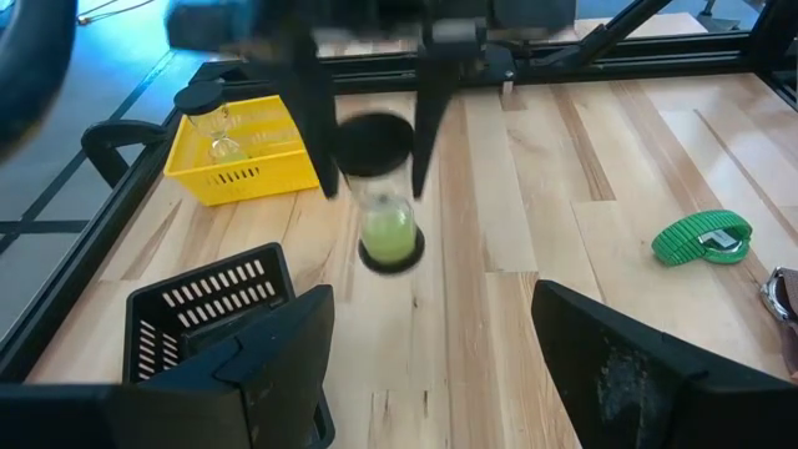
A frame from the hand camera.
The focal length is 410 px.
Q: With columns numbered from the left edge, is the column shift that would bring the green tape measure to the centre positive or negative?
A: negative
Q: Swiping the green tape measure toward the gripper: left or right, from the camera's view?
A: left
